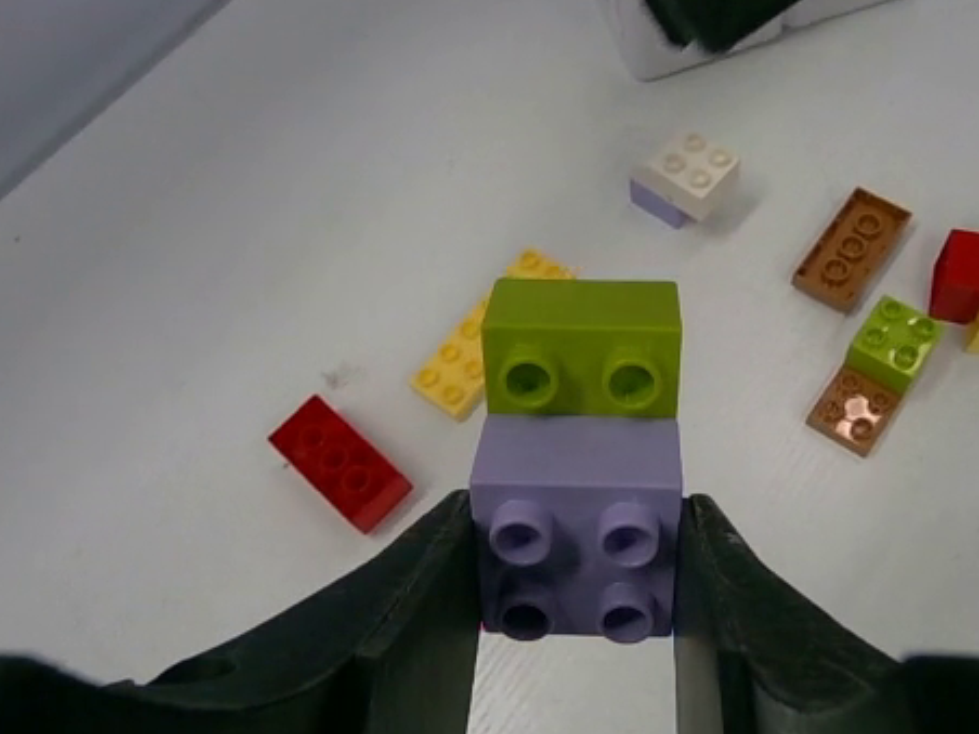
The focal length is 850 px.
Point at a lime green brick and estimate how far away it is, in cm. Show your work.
Pixel: (575, 349)
Edge pixels: (483, 345), (678, 350)
Size in the image = √((678 − 483)² + (350 − 345)²) = 195 px
Real size ≈ 3.0 cm
Depth = focal length × real size / size in the image = 850 × 3.0 / 195 = 13.1 cm
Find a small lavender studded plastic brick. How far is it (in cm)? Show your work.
Pixel: (575, 492)
Edge pixels: (570, 633), (579, 417)
Size in the image = √((579 − 570)² + (633 − 417)²) = 216 px
Real size ≈ 3.4 cm
Depth = focal length × real size / size in the image = 850 × 3.4 / 216 = 13.4 cm
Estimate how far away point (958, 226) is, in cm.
43.1
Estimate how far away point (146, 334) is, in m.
0.450
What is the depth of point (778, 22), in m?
0.482
